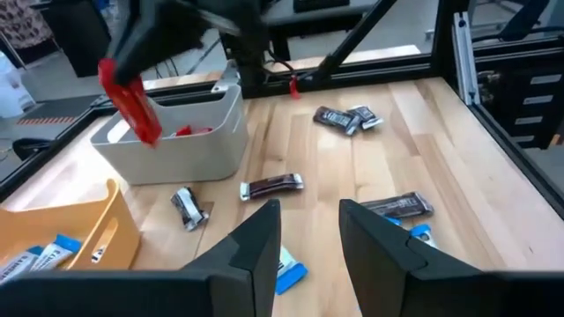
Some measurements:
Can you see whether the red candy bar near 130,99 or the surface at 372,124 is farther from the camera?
The surface at 372,124
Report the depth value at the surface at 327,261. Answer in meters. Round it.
0.27 m
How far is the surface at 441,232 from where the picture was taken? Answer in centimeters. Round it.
28 cm
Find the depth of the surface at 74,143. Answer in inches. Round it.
22 in
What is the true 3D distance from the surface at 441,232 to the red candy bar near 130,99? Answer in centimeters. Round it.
31 cm
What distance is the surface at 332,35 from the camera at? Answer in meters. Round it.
0.81 m
